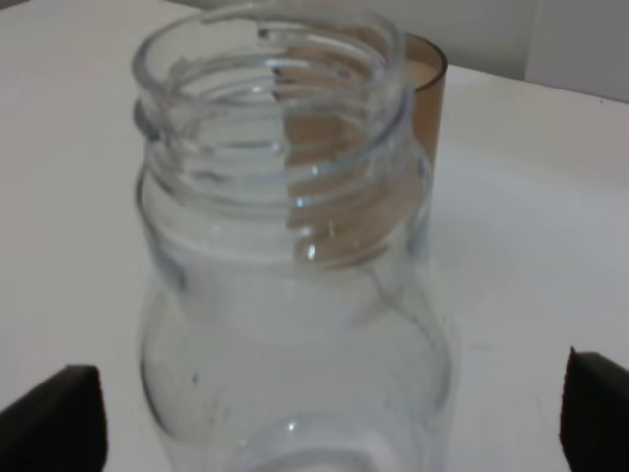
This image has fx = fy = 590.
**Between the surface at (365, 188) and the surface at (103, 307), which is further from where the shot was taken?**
the surface at (365, 188)

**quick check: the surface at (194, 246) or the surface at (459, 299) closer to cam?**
the surface at (459, 299)

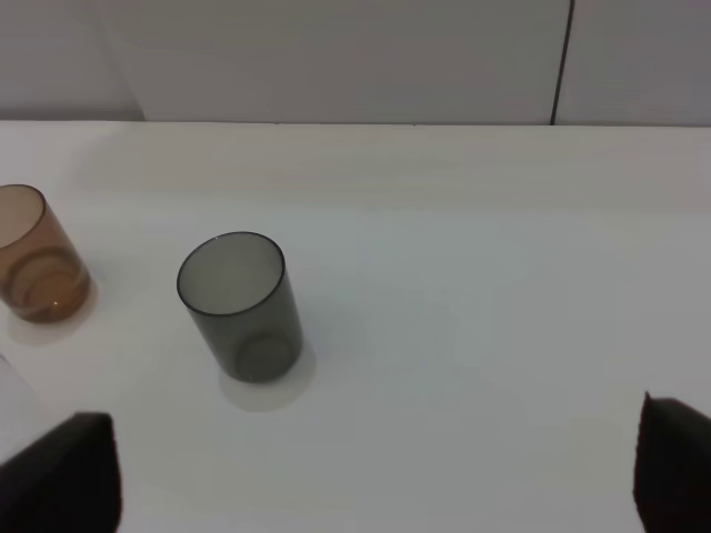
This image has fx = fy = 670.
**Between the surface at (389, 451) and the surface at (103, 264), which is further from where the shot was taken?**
the surface at (103, 264)

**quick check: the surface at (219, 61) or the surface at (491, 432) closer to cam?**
the surface at (491, 432)

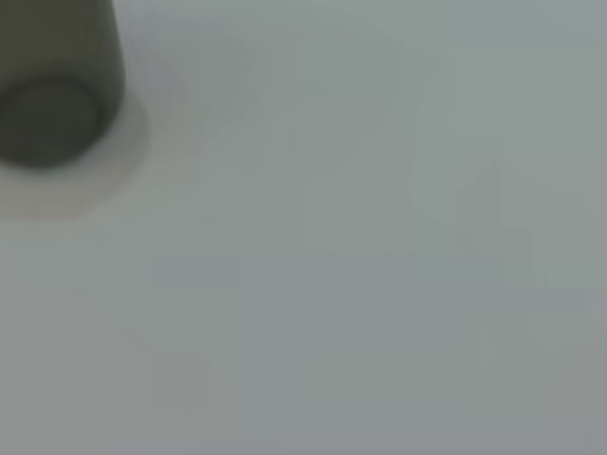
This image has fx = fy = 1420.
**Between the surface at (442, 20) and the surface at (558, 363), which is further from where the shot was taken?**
the surface at (442, 20)

